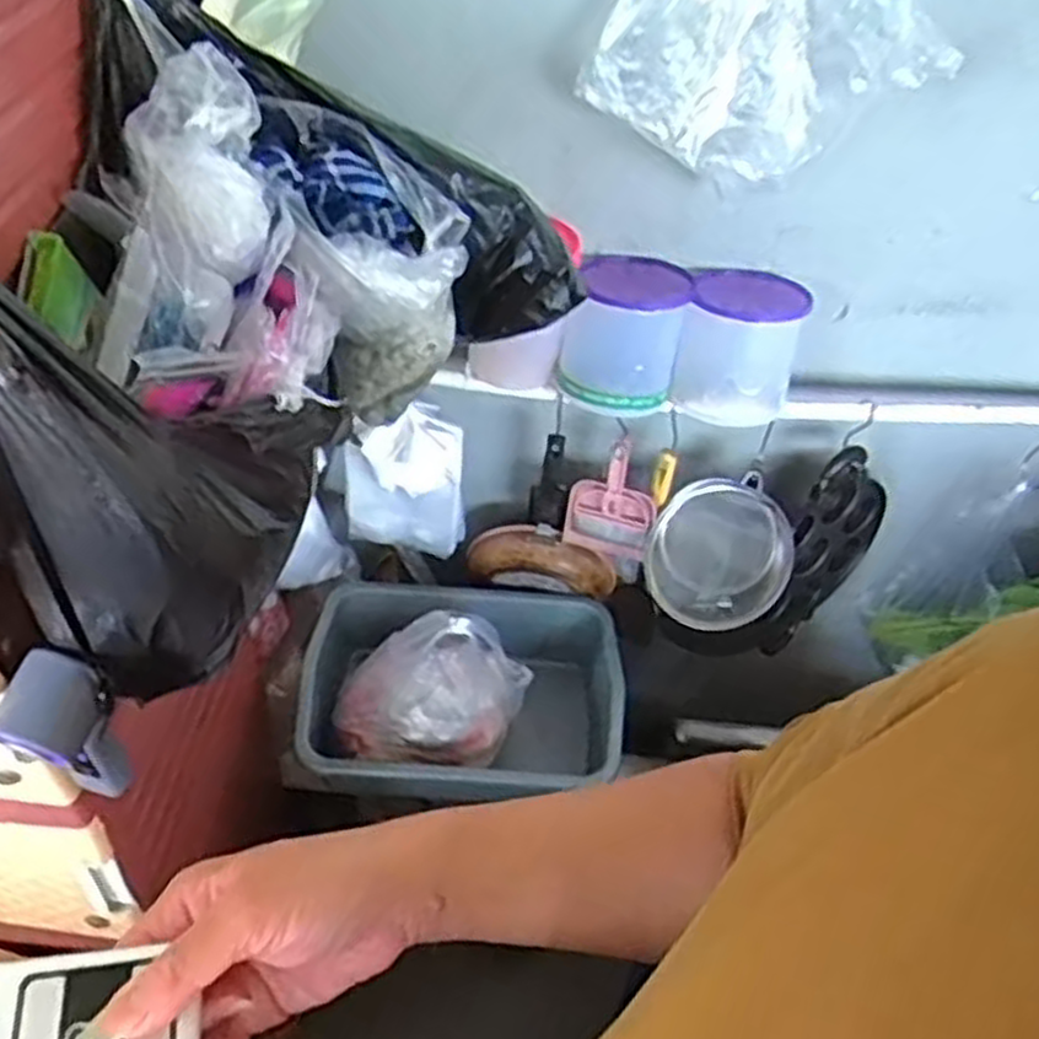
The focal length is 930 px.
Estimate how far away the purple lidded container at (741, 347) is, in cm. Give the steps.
Endpoints: (758, 270), (721, 425)
Real size ≈ 19.1 cm
Size in the image = √((758 - 721)² + (425 - 270)²) = 159 px
Depth = focal length × real size / size in the image = 930 × 19.1 / 159 = 111.7 cm
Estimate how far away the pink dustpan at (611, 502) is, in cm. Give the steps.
Endpoints: (626, 436), (626, 559)
Real size ≈ 17.0 cm
Size in the image = 559 - 436 = 123 px
Depth = focal length × real size / size in the image = 930 × 17.0 / 123 = 128.5 cm
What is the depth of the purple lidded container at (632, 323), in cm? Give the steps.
Endpoints: (642, 256), (605, 408)
Real size ≈ 18.7 cm
Size in the image = √((642 - 605)² + (408 - 256)²) = 156 px
Depth = focal length × real size / size in the image = 930 × 18.7 / 156 = 111.5 cm
